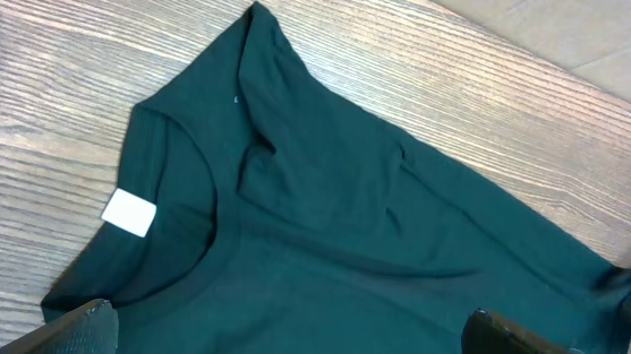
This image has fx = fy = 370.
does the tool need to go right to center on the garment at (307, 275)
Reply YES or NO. YES.
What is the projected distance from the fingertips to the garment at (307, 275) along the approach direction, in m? 0.203 metres.
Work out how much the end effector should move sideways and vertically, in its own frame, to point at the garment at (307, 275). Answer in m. 0.014 metres to the right, 0.149 metres down.
